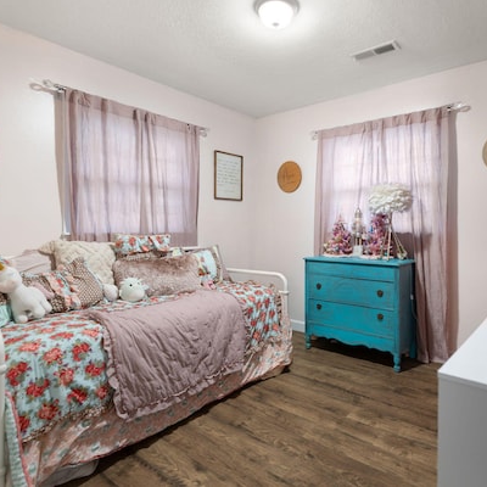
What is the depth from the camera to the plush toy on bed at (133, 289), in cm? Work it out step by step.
Edge pixels: (118, 288), (147, 288)
True size across the view ≈ 19.5 cm
Apparent size = 147 - 118 = 29 px
Focal length ≈ 340 px
Distance = focal length * true size / apparent size = 340 * 19.5 / 29 = 228.6 cm
